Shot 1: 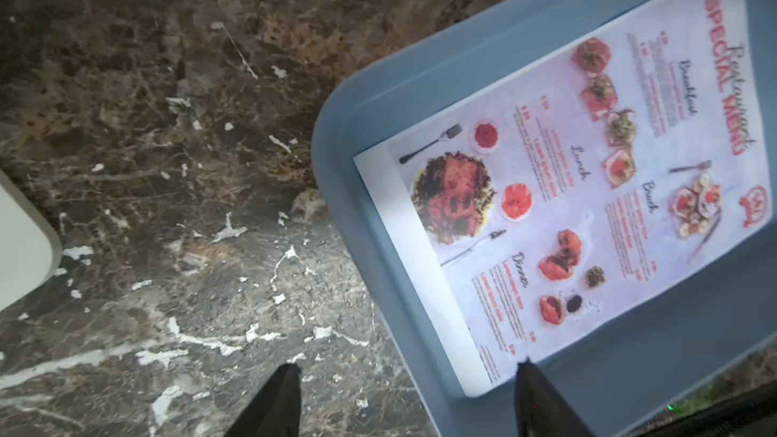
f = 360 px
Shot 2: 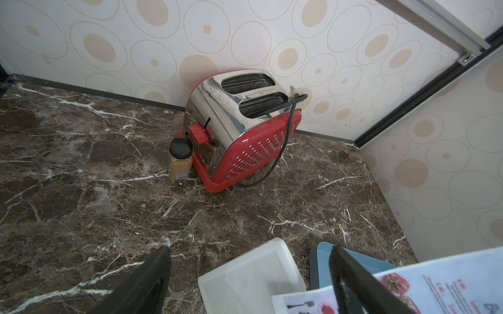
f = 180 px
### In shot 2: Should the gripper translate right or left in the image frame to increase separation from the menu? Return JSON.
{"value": "left"}

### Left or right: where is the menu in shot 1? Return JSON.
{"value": "right"}

